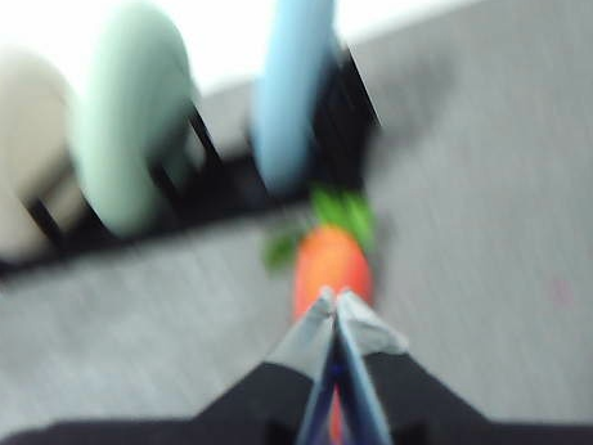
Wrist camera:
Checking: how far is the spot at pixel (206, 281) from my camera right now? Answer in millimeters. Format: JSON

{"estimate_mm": 462}

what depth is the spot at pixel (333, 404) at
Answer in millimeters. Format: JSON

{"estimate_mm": 123}

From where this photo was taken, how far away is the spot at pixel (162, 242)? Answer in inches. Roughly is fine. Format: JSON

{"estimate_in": 21}

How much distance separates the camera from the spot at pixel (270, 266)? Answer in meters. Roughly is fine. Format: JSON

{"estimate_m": 0.44}

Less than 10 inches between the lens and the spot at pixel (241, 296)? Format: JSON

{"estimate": false}

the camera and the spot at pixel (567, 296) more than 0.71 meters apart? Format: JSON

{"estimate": false}

